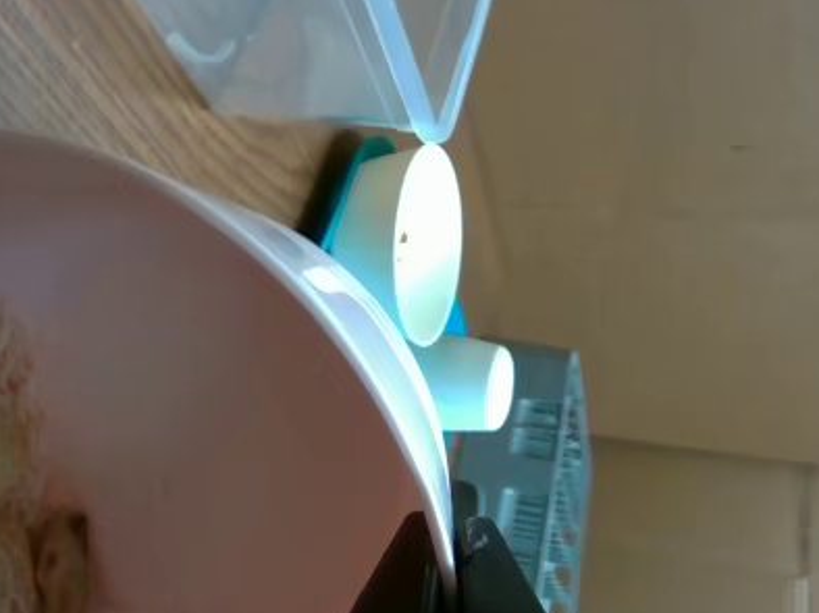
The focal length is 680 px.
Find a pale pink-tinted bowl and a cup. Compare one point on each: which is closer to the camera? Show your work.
Pale pink-tinted bowl: pixel (242, 441), depth ≈ 11.9 cm
Cup: pixel (468, 366), depth ≈ 46.2 cm
Compare the depths: 11.9 < 46.2
Closer: pale pink-tinted bowl
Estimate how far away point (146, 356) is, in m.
0.12
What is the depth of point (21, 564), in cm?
11.8
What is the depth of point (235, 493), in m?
0.12
